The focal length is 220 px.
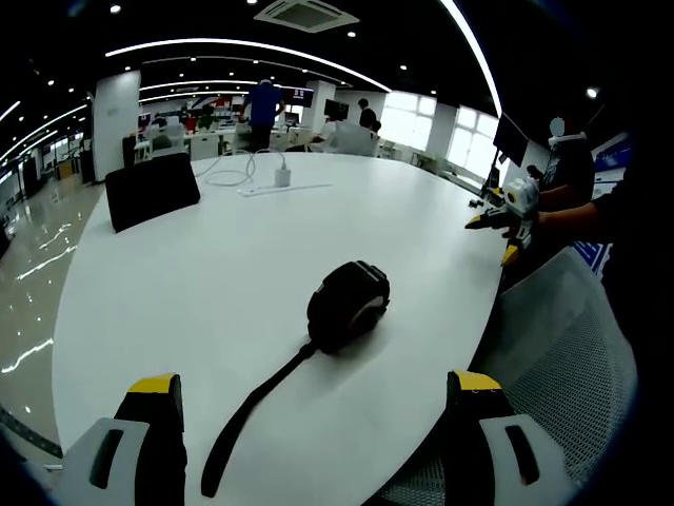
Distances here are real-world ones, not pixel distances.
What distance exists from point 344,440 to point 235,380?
0.115m

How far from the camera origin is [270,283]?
0.974ft

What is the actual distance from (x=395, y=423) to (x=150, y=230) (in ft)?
1.670

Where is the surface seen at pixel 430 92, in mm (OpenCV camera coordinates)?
(2790, -4544, 4017)

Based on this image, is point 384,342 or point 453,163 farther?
point 453,163

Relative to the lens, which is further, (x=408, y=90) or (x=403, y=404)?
(x=408, y=90)

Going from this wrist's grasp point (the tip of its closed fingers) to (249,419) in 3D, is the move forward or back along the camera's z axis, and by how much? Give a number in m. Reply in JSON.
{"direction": "forward", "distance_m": 0.039}

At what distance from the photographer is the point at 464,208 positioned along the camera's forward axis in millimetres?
921

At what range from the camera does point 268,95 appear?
234.7 centimetres

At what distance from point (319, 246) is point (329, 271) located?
0.229 feet

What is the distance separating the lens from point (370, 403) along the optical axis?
184mm

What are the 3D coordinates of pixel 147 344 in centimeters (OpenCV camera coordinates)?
(-19.3, 8.5, 18.1)

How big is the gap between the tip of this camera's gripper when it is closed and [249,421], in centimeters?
10.7

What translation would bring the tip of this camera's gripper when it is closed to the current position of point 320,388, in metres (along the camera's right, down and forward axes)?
(-0.006, 0.057, 0.076)

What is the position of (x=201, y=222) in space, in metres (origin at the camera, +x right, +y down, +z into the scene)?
(-0.244, -0.088, 0.398)

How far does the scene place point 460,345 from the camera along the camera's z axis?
0.252 m

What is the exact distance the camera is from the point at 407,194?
2.716ft

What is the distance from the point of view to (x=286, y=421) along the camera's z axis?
16.0 cm

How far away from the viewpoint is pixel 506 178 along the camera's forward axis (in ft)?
10.241

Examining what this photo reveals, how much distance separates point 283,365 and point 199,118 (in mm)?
4013

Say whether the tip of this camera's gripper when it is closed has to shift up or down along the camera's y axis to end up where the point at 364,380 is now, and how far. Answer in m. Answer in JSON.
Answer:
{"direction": "down", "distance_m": 0.056}

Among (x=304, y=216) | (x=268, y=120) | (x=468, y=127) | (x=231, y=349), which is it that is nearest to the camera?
(x=231, y=349)

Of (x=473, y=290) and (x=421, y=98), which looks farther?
(x=421, y=98)

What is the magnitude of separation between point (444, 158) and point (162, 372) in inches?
237.40

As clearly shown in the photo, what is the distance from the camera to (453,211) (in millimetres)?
801

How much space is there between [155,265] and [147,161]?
288 millimetres

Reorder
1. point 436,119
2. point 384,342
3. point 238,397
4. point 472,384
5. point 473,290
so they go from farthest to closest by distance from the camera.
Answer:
point 436,119
point 473,290
point 384,342
point 238,397
point 472,384
